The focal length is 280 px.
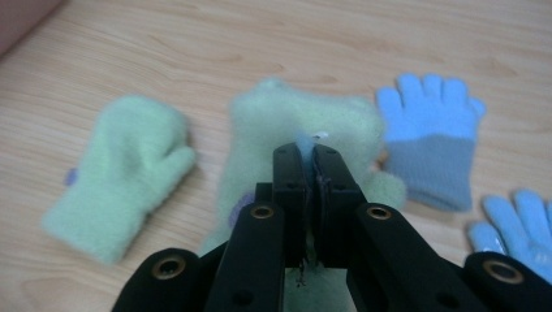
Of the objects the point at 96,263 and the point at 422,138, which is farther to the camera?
the point at 422,138

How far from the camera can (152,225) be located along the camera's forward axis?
0.19 m

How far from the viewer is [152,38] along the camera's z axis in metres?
0.28

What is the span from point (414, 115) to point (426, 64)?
0.08m

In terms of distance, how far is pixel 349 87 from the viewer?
25.4cm

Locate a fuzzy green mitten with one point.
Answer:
(306, 122)

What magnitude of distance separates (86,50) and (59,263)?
0.20 meters

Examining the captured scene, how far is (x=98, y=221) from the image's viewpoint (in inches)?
6.70

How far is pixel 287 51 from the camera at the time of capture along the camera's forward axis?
275mm

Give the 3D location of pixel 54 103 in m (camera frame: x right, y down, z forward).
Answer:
(-0.187, -0.044, 0.237)

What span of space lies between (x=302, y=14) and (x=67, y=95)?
0.787ft

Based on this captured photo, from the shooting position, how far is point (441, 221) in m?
0.20

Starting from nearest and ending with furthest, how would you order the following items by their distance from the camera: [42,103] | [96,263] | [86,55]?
[96,263] → [42,103] → [86,55]

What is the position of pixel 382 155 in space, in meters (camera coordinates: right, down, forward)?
(0.079, 0.000, 0.210)

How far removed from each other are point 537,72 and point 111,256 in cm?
38.9

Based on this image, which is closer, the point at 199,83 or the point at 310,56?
the point at 199,83

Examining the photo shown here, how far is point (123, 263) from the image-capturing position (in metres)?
0.18

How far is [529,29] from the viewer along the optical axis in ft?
0.99
